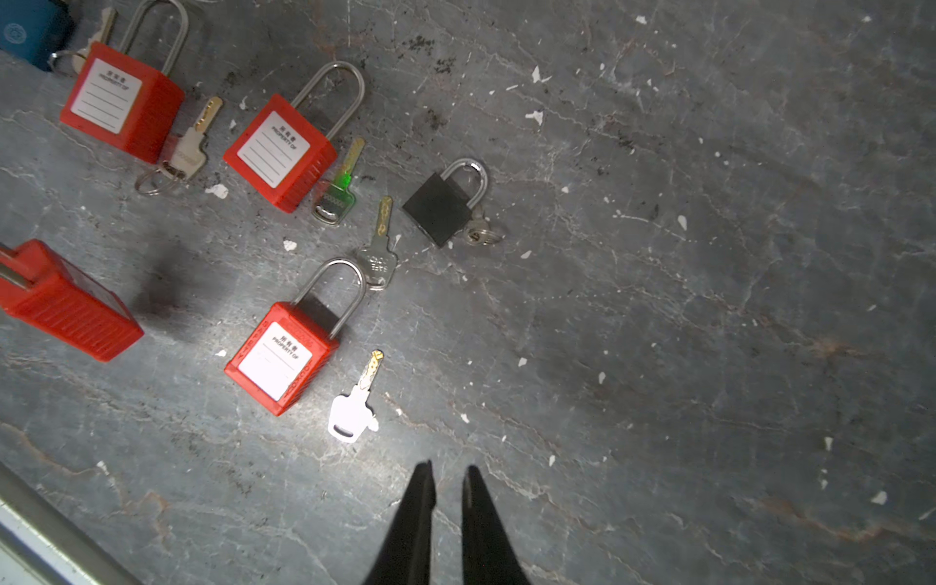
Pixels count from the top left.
Q: From the wrist camera, does the white key at pixel 349,413 show up left or right of the gripper?
A: Left
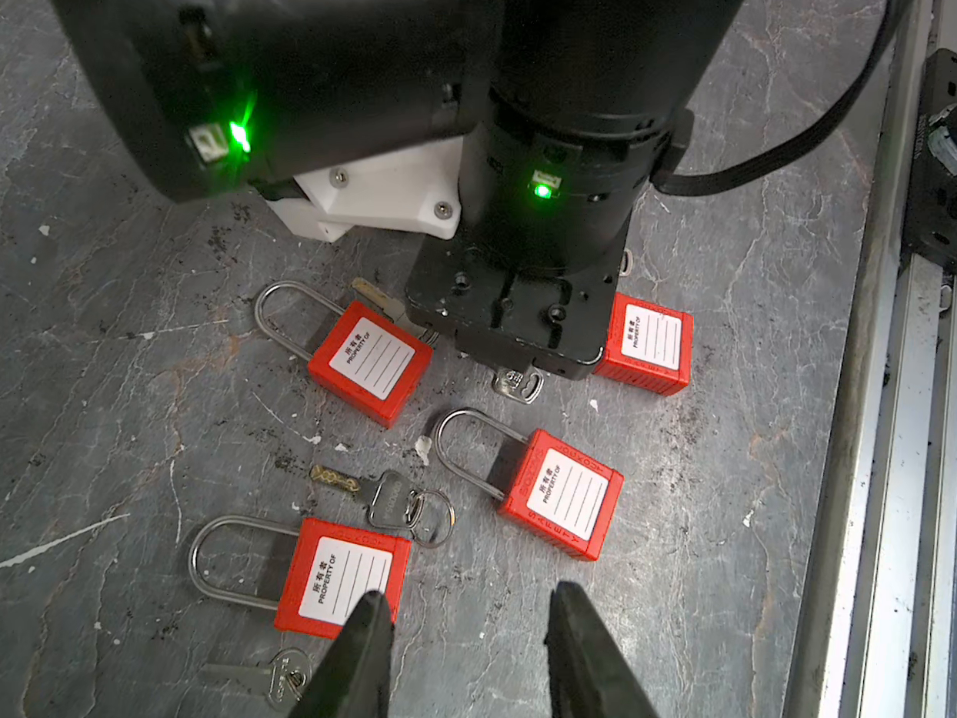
Q: From the wrist camera, does the loose key at pixel 269,679 show up left or right of the gripper?
A: Left
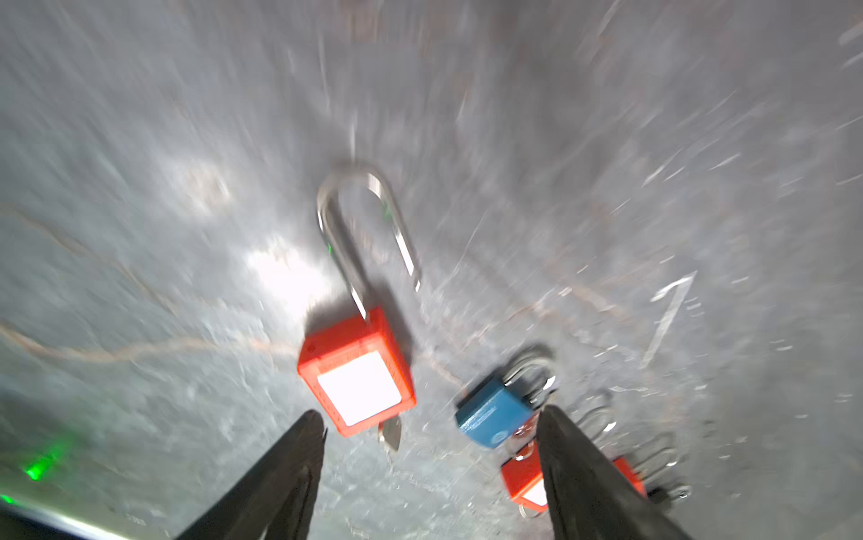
Q: From the wrist camera, does the small silver key at pixel 391,432 show up left or right of the gripper?
A: Left
